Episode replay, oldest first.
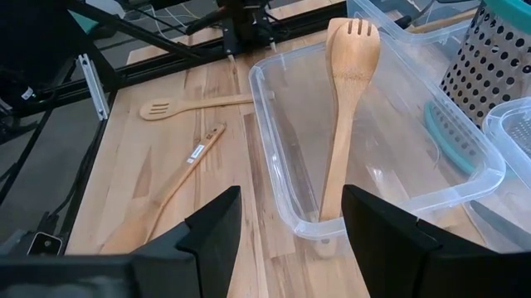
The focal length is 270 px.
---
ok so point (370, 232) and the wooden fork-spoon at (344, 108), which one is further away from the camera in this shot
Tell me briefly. The wooden fork-spoon at (344, 108).
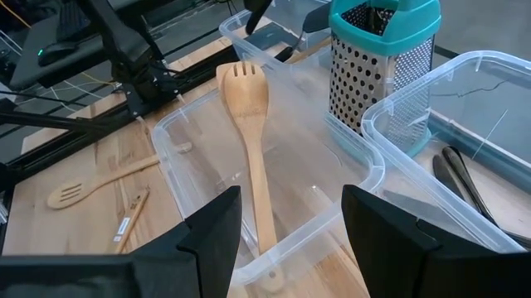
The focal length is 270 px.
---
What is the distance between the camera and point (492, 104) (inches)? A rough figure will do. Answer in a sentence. Point (492, 104) sits about 13 in away.
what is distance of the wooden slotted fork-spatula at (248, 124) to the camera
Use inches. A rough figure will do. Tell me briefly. 14 in, roughly.
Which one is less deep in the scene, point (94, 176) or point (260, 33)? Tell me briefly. Point (94, 176), by the look of it.
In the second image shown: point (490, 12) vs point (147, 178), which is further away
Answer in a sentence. Point (490, 12) is the more distant one.
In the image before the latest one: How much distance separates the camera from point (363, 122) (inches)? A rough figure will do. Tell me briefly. 18 in from the camera.
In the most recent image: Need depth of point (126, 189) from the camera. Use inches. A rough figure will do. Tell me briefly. Depth: 20 in.
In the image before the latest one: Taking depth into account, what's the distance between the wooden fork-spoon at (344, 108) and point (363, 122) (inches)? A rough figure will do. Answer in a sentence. It's about 6 in.
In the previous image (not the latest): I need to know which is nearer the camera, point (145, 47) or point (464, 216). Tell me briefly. Going with point (464, 216).
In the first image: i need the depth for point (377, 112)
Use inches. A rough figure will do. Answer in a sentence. The camera is 18 in from point (377, 112).
